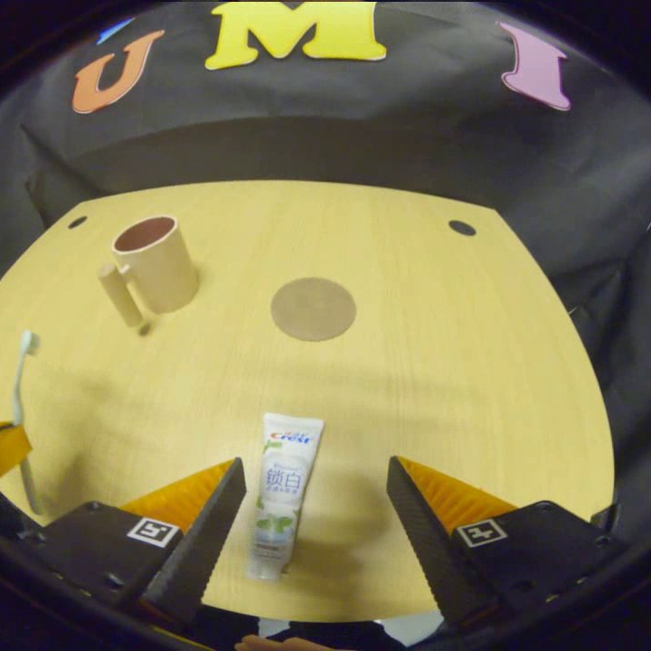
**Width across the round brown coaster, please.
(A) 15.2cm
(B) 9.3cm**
(B)

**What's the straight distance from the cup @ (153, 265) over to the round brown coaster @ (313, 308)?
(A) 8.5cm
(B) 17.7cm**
(B)

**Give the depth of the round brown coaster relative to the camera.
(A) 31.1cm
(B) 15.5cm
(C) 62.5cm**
(A)

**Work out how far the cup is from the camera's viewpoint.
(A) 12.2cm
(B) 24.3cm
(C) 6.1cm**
(B)

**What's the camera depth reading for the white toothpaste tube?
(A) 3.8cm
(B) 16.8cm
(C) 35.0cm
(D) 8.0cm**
(B)

